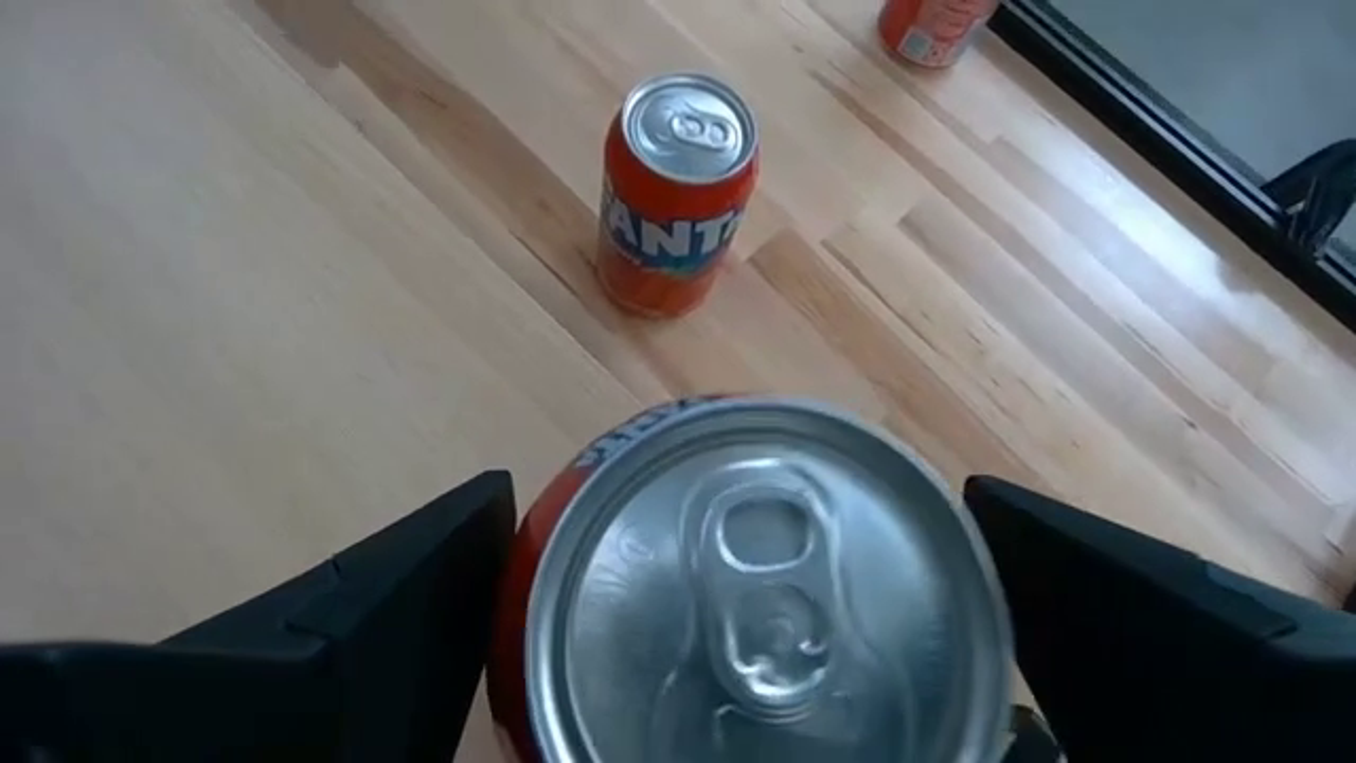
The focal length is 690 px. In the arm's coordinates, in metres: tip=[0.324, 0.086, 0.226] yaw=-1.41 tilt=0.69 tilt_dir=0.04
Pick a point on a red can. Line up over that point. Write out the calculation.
Red can: at (740, 583)
Going straight down, the gripper lands at: (756, 499)
Gap right in the picture ~ -0.008 m
Gap up in the picture ~ -0.014 m
Picture right, in the arm's axes = (cos(yaw), sin(yaw)) = (cos(-1.41), sin(-1.41)) = (0.160, -0.987)
Picture up, in the arm's axes = (-sin(yaw), cos(yaw)) = (0.987, 0.160)
Move = gap right * picture right + gap up * picture up = -0.008 * (0.160, -0.987) + (-0.014) * (0.987, 0.160) = (-0.015, 0.006) m
Target = tip + move = (0.324, 0.086) + (-0.015, 0.006) = (0.309, 0.092) m
Length of the move = sqrt((-0.015)**2 + 0.006**2) = 0.016 m
Already lined up (within 0.02 m)? 0.016 < 0.02, so yes
